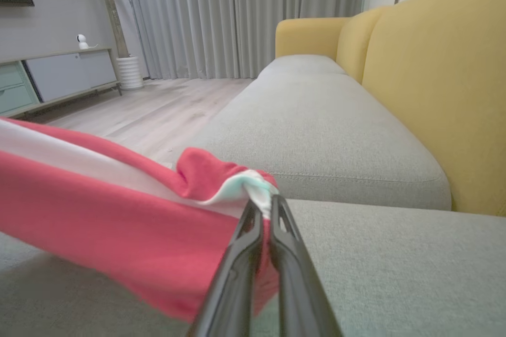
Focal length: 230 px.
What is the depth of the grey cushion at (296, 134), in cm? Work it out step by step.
True span ≈ 50.2 cm
Edges: (204, 127), (422, 144)
Span in pixels = √((422 − 204)² + (144 − 127)²) = 219 px
Distance = focal length × true span / span in pixels = 230 × 50.2 / 219 = 52.7 cm
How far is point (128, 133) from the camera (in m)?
1.602
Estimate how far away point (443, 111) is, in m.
0.491
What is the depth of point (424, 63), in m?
0.595
